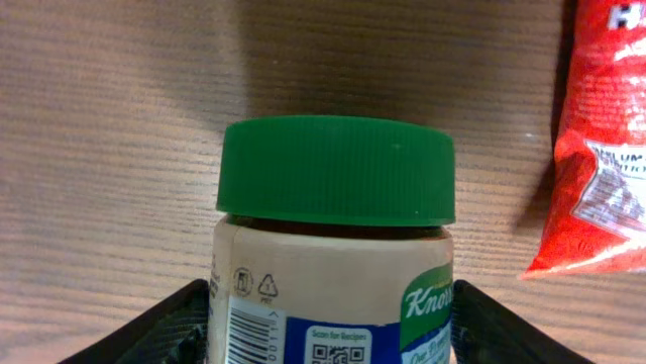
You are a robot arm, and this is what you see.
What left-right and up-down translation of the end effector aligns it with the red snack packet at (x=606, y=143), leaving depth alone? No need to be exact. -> right by 9 cm, then up by 4 cm
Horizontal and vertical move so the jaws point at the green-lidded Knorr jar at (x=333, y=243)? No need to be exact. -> right by 0 cm, then up by 3 cm
